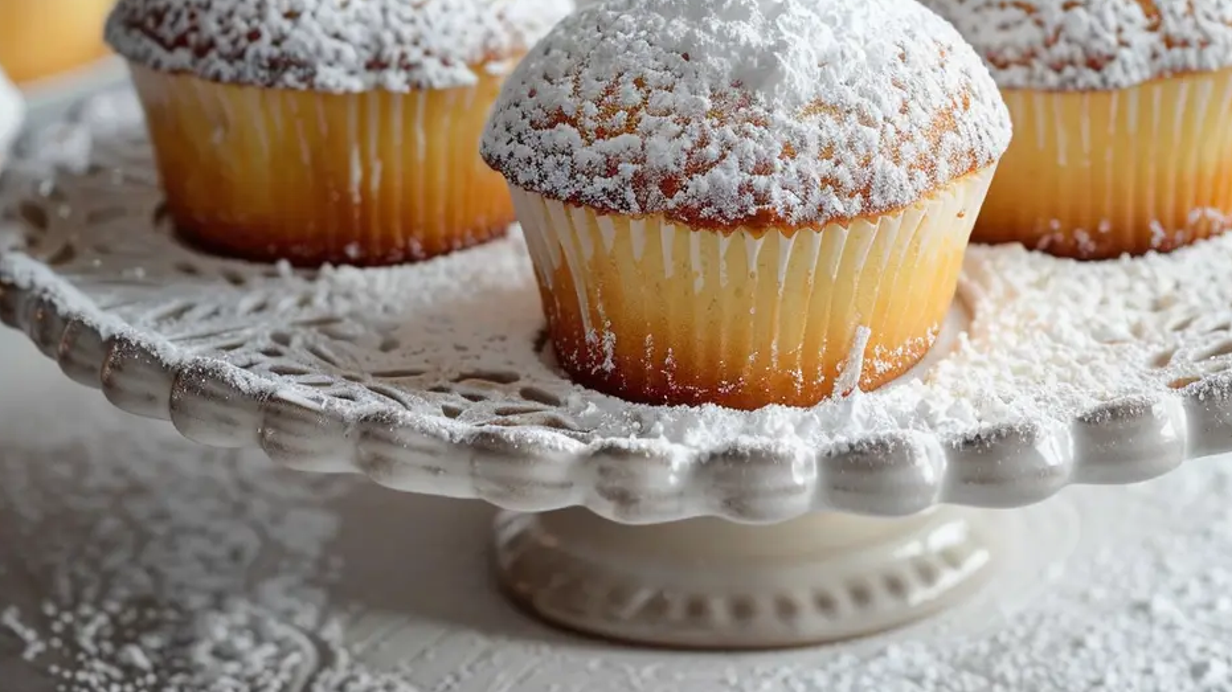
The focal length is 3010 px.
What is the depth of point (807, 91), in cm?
41.3
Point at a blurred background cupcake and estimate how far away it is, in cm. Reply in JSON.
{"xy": [1122, 52], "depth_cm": 45.7}
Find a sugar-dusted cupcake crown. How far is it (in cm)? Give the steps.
Pixel: (745, 95)
Edges: (498, 105), (993, 91)
Size in pixels = √((993 − 498)² + (105 − 91)²) = 495 px
Physical size ≈ 6.9 cm
Distance from the camera = focal length × physical size ÷ size in pixels = 3010 × 6.9 ÷ 495 = 42.0 cm
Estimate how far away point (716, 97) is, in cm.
41.2
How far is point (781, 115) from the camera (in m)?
0.410
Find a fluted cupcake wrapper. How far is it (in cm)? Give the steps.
Pixel: (745, 297)
Edges: (545, 307), (956, 287)
Size in pixels = √((956 − 545)² + (307 − 287)²) = 411 px
Physical size ≈ 5.8 cm
Distance from the camera = focal length × physical size ÷ size in pixels = 3010 × 5.8 ÷ 411 = 42.5 cm
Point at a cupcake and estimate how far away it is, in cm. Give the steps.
Pixel: (745, 176)
Edges: (522, 229), (1007, 125)
Size in pixels = √((1007 − 522)² + (229 − 125)²) = 496 px
Physical size ≈ 6.9 cm
Distance from the camera = focal length × physical size ÷ size in pixels = 3010 × 6.9 ÷ 496 = 41.9 cm
